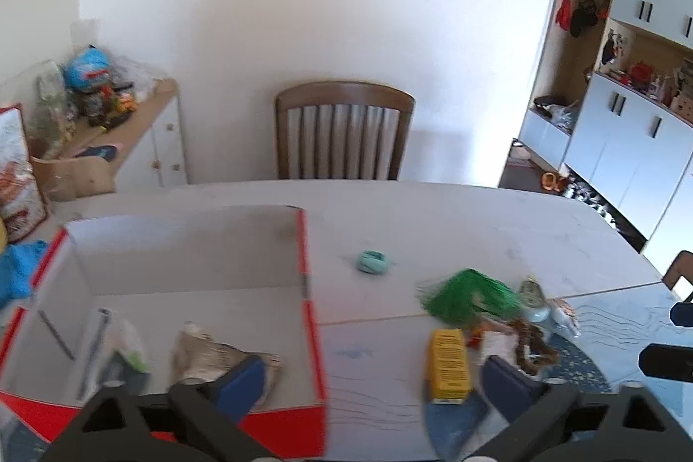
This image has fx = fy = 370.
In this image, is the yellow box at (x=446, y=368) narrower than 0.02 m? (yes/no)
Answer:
No.
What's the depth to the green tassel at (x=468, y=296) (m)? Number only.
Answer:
0.403
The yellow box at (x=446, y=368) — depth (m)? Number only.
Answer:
0.331
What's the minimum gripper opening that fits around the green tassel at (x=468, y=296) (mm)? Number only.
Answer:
65
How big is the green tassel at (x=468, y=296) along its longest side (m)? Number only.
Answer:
0.109
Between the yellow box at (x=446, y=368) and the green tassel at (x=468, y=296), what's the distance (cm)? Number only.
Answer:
10.3
